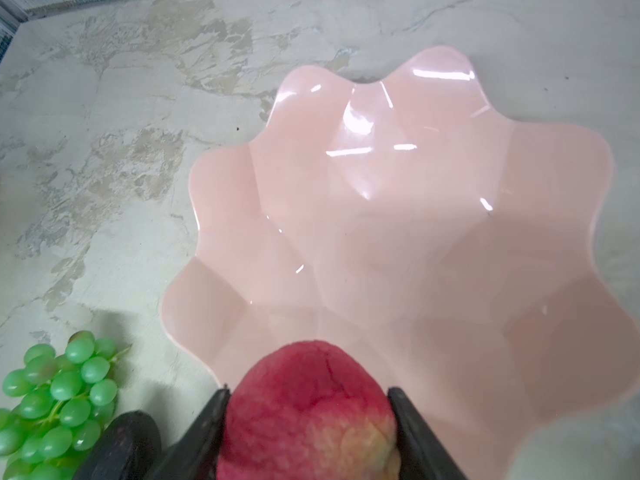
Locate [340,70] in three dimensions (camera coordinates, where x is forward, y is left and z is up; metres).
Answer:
(0.291, -0.020, 0.155)

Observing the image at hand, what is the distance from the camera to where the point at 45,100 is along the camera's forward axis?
0.403m

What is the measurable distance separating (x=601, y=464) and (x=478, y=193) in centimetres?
15.7

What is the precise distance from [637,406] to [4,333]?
1.733 feet

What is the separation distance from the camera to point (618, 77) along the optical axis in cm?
22.7

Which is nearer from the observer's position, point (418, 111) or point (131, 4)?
point (418, 111)

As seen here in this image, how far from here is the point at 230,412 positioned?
3.20 inches

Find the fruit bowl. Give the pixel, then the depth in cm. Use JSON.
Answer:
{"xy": [415, 202], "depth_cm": 22.1}

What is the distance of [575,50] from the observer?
24.1cm

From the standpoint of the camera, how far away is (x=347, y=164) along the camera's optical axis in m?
0.236

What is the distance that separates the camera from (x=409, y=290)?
0.688 feet

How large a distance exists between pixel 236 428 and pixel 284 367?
1.9 centimetres

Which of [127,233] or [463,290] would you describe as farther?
[127,233]

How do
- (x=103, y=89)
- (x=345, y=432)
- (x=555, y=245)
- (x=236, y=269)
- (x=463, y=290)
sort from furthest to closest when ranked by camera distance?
(x=103, y=89)
(x=236, y=269)
(x=463, y=290)
(x=555, y=245)
(x=345, y=432)

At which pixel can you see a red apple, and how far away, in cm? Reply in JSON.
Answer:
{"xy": [306, 441], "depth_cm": 6.9}

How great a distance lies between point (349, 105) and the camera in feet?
0.718

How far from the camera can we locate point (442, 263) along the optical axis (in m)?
0.206

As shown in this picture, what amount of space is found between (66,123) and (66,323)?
0.256 m

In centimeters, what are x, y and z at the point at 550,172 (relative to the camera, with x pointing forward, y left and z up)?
(16.6, -12.6, 3.4)
